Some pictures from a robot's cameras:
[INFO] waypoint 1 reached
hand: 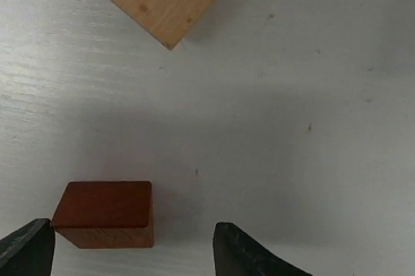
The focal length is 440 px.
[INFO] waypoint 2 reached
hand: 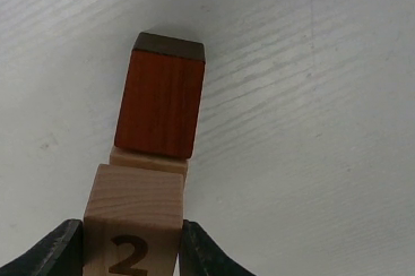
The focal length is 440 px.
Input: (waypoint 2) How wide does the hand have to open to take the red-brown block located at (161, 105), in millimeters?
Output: 29
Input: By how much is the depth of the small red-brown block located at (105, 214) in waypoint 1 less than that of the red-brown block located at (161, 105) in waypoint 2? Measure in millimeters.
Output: 30
